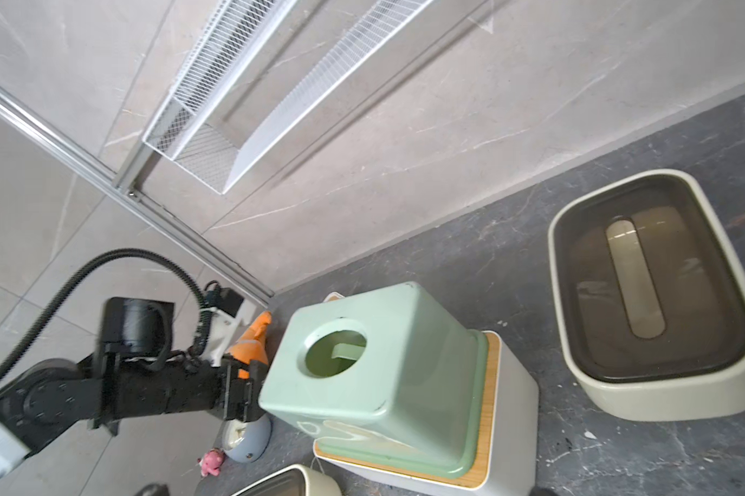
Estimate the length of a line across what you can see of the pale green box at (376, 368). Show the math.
Actual size: about 20.0 cm
Opposite edges: (278, 349), (481, 390)
Size in the image = sqrt((481 - 278)^2 + (390 - 349)^2) = 207 px
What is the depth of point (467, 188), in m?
0.60
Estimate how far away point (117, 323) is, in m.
0.37
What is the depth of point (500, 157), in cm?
54.6
